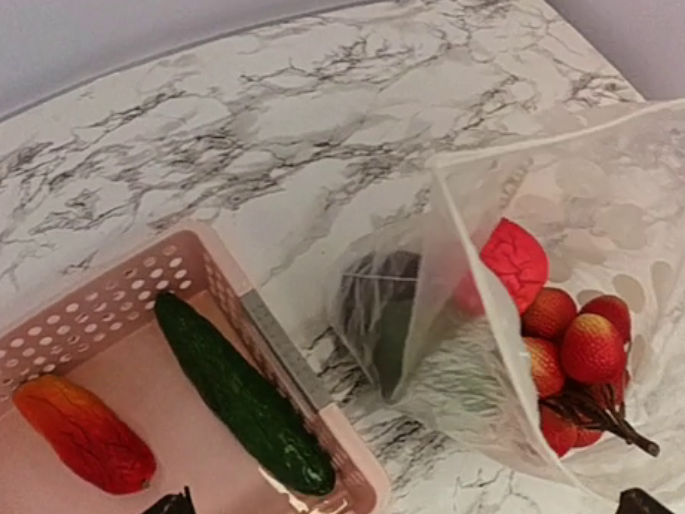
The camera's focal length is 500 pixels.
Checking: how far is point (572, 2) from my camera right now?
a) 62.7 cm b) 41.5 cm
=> a
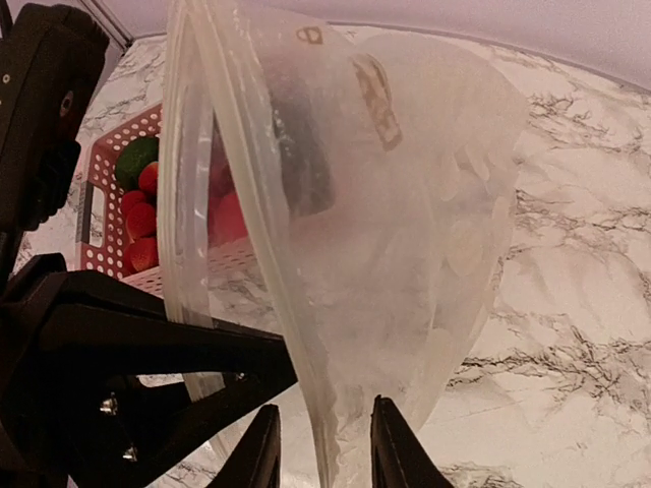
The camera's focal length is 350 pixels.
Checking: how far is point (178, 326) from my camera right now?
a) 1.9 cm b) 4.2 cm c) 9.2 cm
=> c
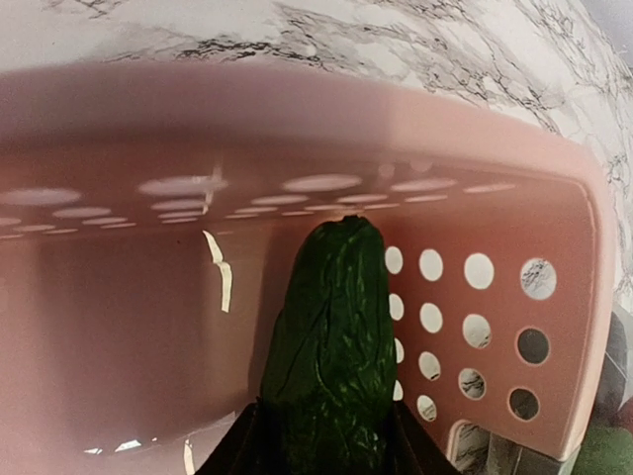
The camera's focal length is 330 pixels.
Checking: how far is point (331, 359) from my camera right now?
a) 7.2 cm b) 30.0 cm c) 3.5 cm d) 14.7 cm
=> a
